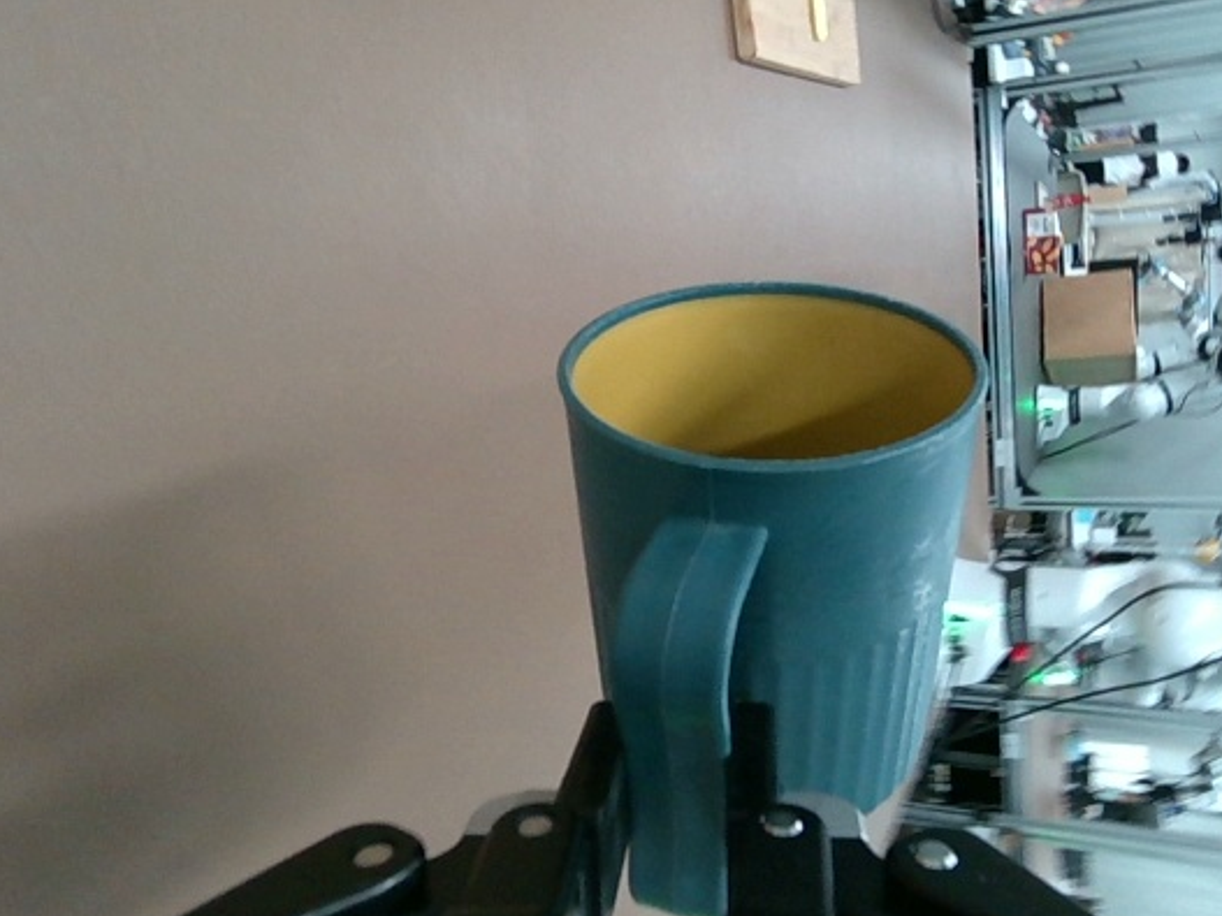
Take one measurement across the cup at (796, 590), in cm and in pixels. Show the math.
Actual span ≈ 6.5 cm
Edges: (595, 619), (951, 569)
Apparent span = sqrt((951 - 595)^2 + (619 - 569)^2) = 359 px
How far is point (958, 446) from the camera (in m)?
0.14
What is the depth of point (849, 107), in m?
1.03
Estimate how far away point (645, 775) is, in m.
0.13
